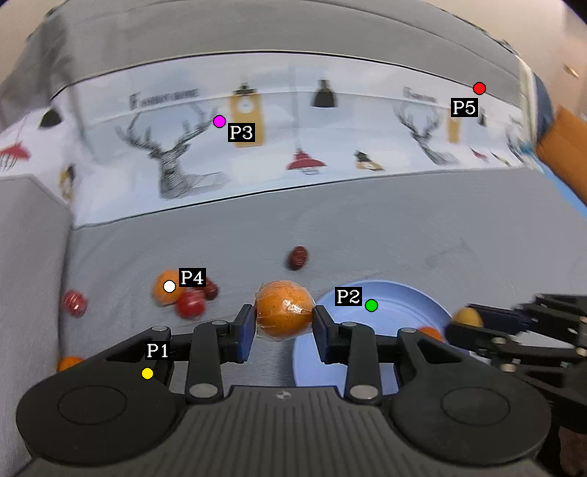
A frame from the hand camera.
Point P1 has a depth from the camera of 63 millimeters.
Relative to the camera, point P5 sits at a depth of 619 millimeters.
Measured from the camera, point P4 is 283 millimeters away.
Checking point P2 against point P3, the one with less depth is point P2.
